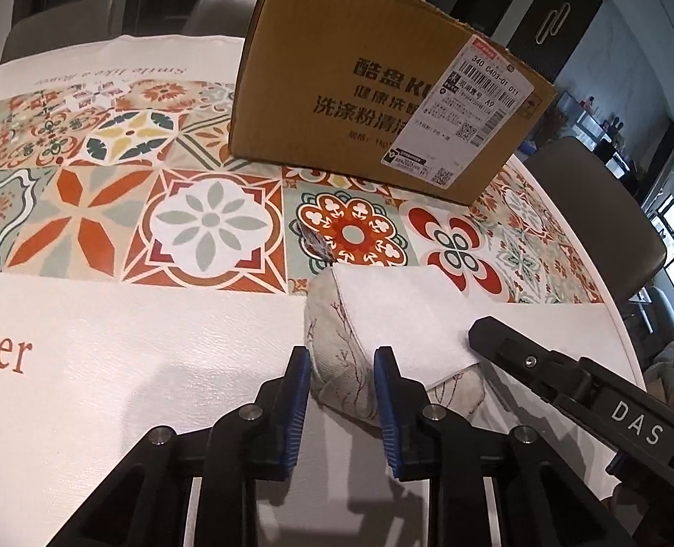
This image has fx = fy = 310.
* **camera-to-tissue pack at (345, 338) distance (cm):** 13.0
* **pixel (251, 50) depth (cm):** 14.1
* **nearest to cam (the cardboard box at (375, 104)|the white tissue at (395, 318)):** white tissue
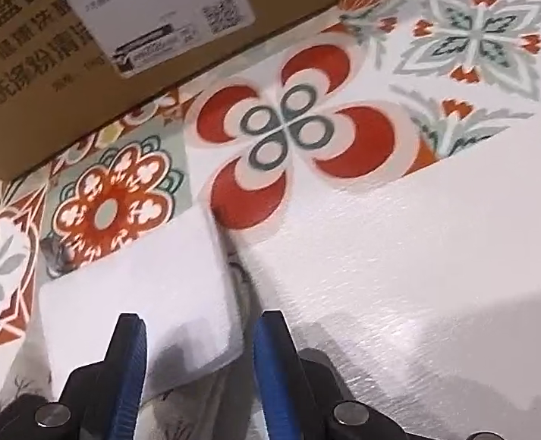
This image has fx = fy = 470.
* **camera-to-white cloth at (137, 296) distance (cm):** 15.1
* **pixel (262, 69) depth (cm):** 21.4
* **nearest to cam (pixel (293, 91)|pixel (401, 97)):** pixel (401, 97)
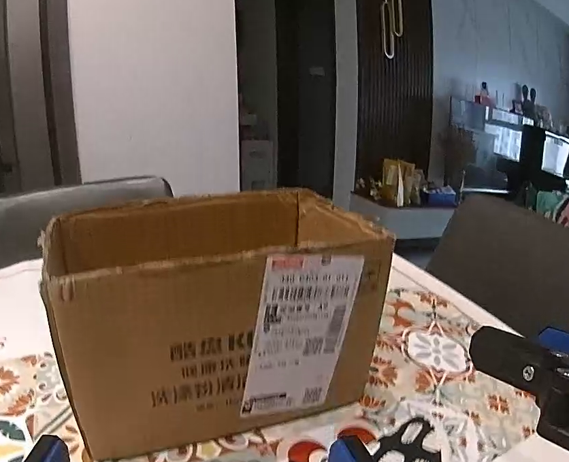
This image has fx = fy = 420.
* **camera-to-pixel (251, 54) distance (cm):** 374.3
* **pixel (74, 247) depth (cm):** 32.8
* **nearest to cam (pixel (439, 222)|pixel (206, 113)):** pixel (206, 113)
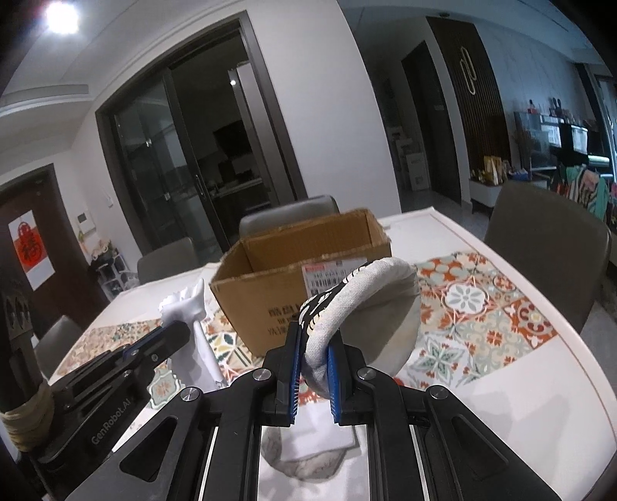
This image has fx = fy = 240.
* **camera-to-pixel (226, 90) distance (cm):** 266.8
* **pixel (327, 467) depth (cm):** 16.7
* **nearest to cam (pixel (338, 182)|pixel (235, 309)):** pixel (235, 309)
